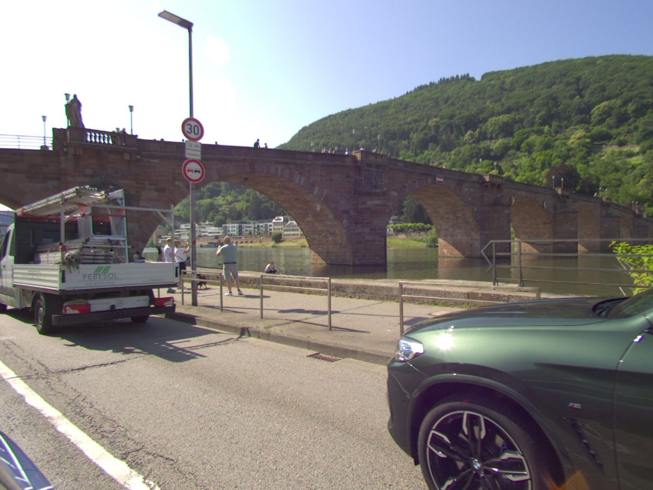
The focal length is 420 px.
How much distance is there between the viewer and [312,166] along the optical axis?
43535mm

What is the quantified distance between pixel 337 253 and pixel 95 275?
139 ft

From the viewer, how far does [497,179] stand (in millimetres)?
65270

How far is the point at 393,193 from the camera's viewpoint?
170 ft

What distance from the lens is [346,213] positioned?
46.6 meters

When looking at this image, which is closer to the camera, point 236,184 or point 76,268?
point 76,268

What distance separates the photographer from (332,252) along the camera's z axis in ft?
164

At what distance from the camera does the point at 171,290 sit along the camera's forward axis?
8200 millimetres

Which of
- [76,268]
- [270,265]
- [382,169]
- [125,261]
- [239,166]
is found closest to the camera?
[76,268]

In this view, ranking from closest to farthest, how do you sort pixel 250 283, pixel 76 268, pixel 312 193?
pixel 76 268, pixel 250 283, pixel 312 193

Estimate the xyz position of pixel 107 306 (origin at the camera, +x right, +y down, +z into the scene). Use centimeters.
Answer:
(-387, 105, 755)

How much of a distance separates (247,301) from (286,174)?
103 ft

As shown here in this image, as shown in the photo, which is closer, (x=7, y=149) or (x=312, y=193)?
(x=7, y=149)

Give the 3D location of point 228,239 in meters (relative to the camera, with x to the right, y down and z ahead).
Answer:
(-2.89, -0.17, 12.54)

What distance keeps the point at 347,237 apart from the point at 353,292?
118 feet

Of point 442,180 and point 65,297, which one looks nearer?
point 65,297

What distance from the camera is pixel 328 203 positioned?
45025 mm

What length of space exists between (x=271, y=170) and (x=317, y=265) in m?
15.5

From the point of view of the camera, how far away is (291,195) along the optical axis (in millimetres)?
45970

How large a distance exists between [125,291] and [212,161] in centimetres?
3069

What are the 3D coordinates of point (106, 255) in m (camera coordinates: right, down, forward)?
(-3.84, 0.19, 7.47)

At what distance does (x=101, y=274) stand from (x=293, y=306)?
4.24 meters

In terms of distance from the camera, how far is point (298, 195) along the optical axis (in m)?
45.2
